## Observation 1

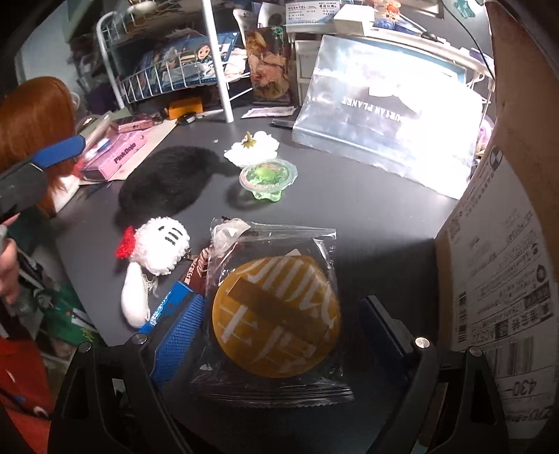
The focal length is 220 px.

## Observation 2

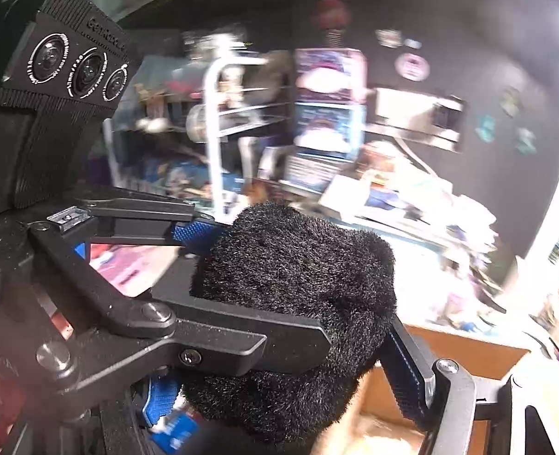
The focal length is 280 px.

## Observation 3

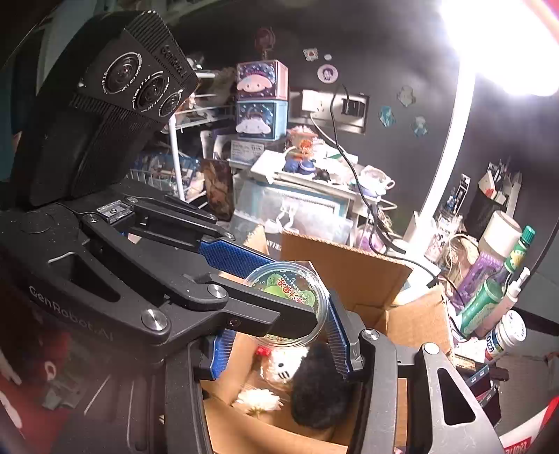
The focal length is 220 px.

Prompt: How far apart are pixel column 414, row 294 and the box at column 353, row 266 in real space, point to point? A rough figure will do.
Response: ~18 cm

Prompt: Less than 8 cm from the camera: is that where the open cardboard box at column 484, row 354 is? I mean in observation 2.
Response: no

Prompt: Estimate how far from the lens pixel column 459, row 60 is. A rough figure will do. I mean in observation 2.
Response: ~36 cm

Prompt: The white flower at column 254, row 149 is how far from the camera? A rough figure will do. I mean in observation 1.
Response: ~20 cm

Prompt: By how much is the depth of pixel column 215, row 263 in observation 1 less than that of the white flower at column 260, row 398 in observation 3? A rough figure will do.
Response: 6 cm

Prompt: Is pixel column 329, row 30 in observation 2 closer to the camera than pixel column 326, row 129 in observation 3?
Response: yes

